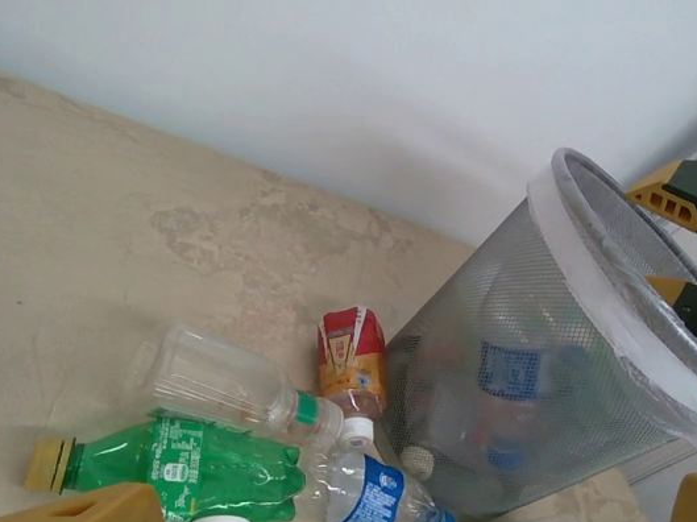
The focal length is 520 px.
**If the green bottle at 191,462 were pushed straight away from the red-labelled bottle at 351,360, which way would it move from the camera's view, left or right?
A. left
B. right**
A

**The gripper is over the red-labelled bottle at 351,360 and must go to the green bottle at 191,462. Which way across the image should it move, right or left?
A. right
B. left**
B

